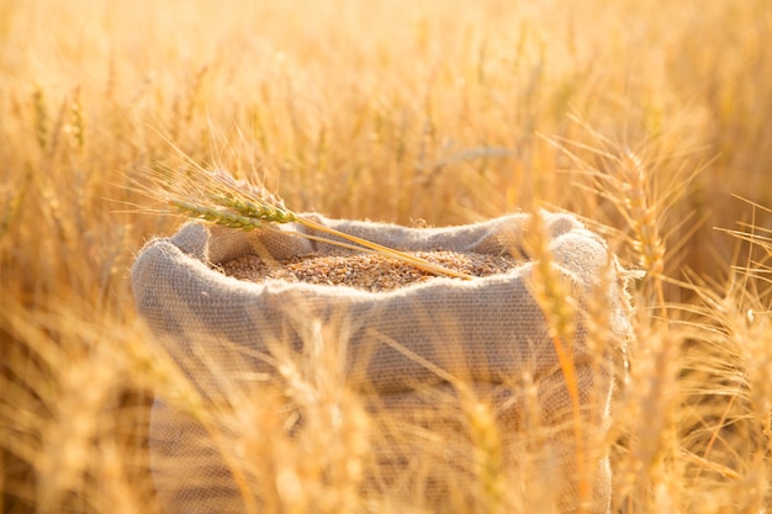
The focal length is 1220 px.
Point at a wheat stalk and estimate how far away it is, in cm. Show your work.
Pixel: (262, 213)
Edge pixels: (156, 181), (471, 277)
Apparent size = √((471 - 156)² + (277 - 181)²) = 329 px
Actual size ≈ 28.0 cm
Depth = focal length · actual size / apparent size = 1220 · 28.0 / 329 = 103.8 cm
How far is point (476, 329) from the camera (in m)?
0.958
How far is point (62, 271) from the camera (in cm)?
139.7
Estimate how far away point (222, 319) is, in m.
0.970
